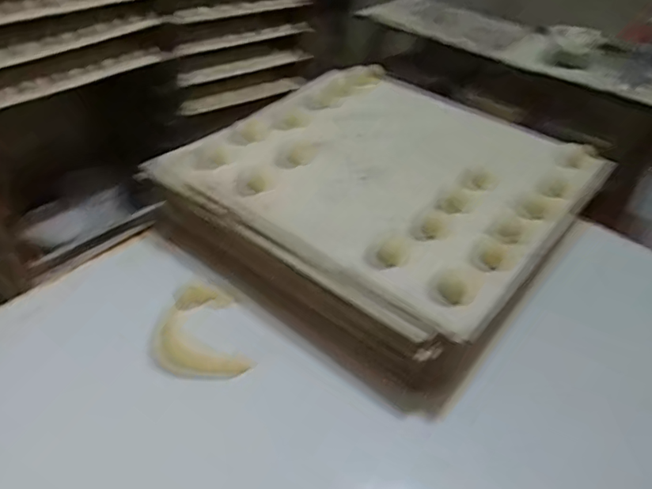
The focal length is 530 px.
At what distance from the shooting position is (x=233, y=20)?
5.566 feet

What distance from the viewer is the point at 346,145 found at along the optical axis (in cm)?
105.3

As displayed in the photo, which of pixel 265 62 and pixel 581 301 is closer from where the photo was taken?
pixel 581 301

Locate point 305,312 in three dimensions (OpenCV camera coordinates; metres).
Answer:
(-0.033, 0.108, 0.845)

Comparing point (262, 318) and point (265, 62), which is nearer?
point (262, 318)

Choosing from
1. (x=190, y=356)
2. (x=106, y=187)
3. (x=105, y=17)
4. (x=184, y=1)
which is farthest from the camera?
(x=106, y=187)

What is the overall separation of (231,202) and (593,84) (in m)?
1.386

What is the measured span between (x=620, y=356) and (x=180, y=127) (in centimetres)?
149.3

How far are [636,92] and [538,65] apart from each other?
0.299 m

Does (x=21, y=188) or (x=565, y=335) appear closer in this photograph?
(x=565, y=335)

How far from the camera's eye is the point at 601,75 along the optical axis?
1.702m

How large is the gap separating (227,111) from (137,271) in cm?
112.2

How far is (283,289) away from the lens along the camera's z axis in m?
0.828

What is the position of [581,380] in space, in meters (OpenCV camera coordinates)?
(0.578, 0.307, 1.208)

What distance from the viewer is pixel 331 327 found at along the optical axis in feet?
2.697

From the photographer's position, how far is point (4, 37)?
51.34 inches

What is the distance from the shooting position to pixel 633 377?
1159mm

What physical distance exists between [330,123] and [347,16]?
1222 mm

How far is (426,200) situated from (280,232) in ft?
1.494

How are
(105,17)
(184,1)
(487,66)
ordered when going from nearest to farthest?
1. (105,17)
2. (184,1)
3. (487,66)

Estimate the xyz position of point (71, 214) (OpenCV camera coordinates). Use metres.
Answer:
(-0.969, -0.116, 2.035)

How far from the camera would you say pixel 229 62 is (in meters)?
1.822

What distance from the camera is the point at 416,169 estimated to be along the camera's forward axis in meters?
1.096
